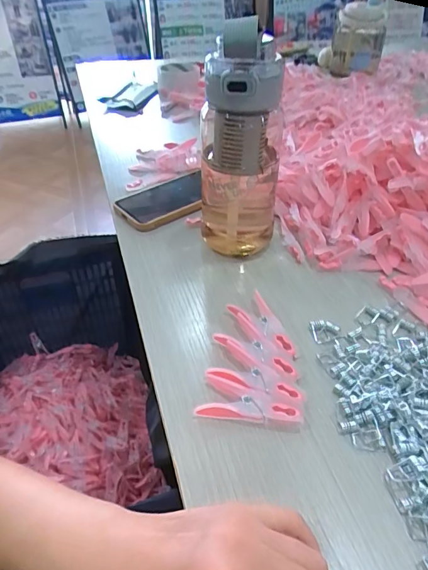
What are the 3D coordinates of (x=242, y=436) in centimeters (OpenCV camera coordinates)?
(2.1, 11.1, 30.9)

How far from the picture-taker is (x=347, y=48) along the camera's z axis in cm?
97.7

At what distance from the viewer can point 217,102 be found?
0.369 meters

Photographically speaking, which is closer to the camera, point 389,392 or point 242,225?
point 389,392

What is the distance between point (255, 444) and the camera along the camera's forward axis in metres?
0.305

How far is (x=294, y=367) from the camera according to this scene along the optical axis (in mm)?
351

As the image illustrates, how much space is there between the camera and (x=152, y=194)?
56.4cm

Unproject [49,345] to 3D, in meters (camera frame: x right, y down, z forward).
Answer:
(-0.459, 0.169, 1.173)

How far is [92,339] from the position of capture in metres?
1.222

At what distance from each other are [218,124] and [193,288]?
0.161 meters

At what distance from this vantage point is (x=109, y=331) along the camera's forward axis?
1219 mm

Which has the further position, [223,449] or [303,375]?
[303,375]

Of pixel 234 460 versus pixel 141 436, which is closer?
pixel 234 460

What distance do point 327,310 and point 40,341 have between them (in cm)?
95.4

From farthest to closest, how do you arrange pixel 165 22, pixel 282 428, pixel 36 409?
pixel 165 22 > pixel 36 409 > pixel 282 428

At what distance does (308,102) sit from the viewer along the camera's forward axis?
73.1 cm

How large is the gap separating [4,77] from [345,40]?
2.197 meters

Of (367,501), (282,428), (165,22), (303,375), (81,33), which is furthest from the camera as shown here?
(81,33)

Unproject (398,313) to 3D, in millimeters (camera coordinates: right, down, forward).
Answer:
(174, 27, 395)

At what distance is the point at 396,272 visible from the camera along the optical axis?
44.1 centimetres

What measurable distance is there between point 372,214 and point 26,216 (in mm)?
1700

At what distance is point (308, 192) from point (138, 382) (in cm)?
72.9

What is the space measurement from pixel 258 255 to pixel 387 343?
16.9 centimetres
